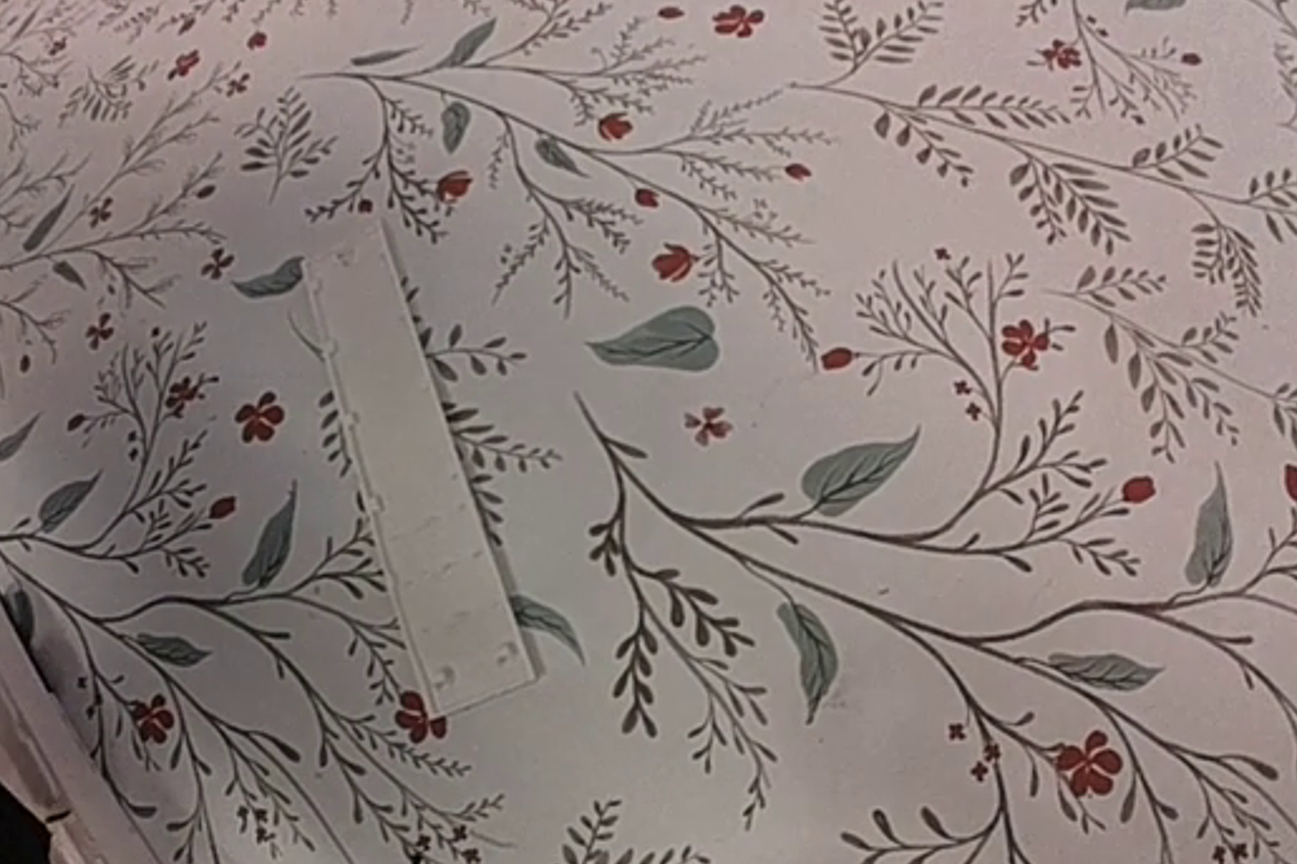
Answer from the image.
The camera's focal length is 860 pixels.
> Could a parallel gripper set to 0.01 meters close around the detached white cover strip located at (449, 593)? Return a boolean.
False
